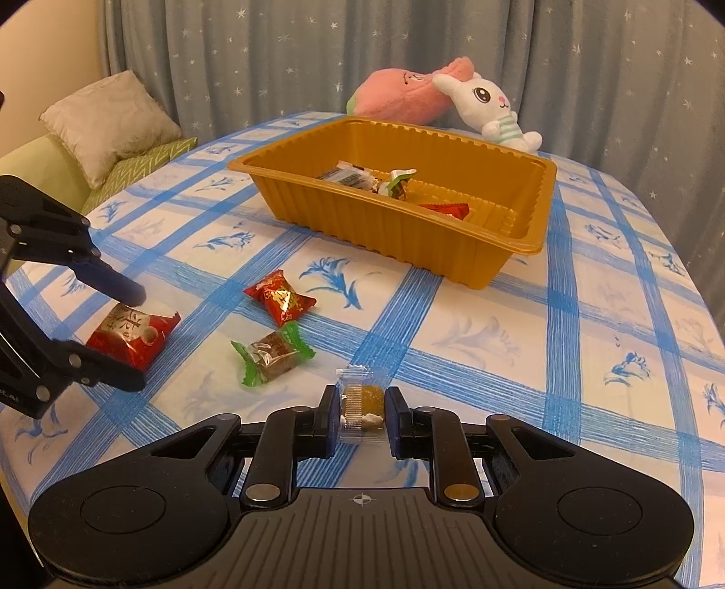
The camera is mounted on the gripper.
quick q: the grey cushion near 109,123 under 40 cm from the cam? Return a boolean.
False
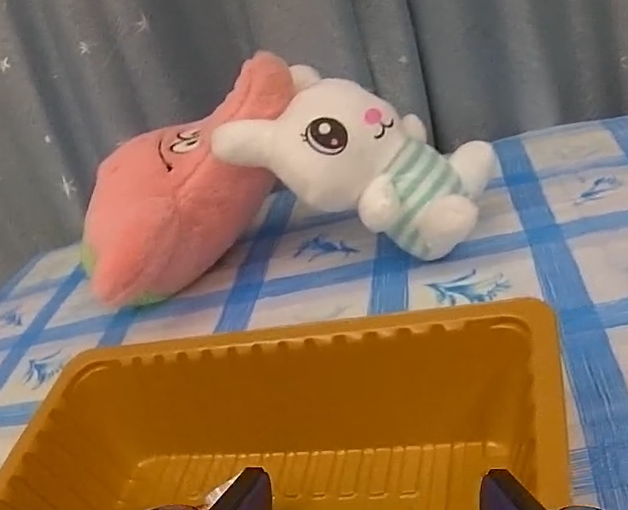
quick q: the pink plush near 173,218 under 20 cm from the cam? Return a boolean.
False
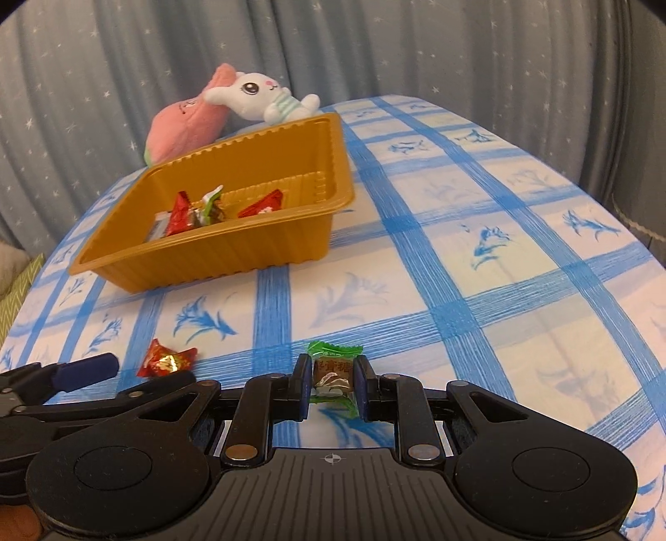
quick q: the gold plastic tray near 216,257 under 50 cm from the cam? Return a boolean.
True
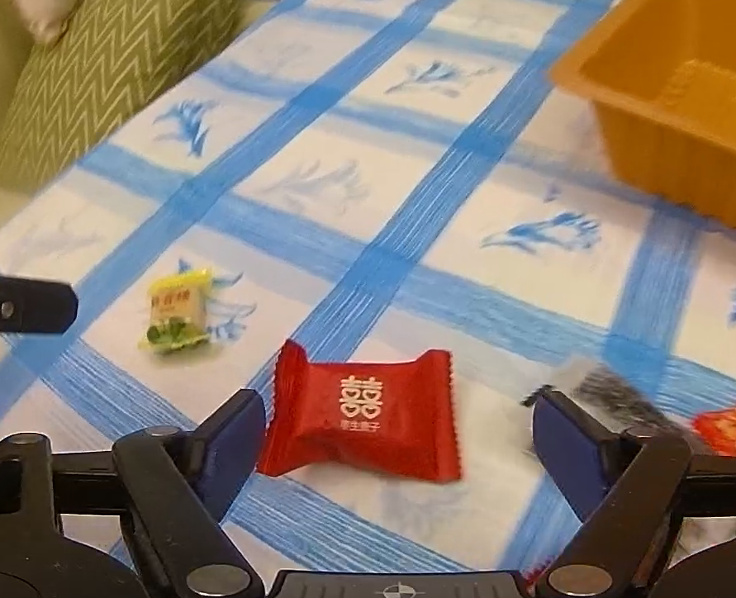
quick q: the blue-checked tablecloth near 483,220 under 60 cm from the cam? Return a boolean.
True
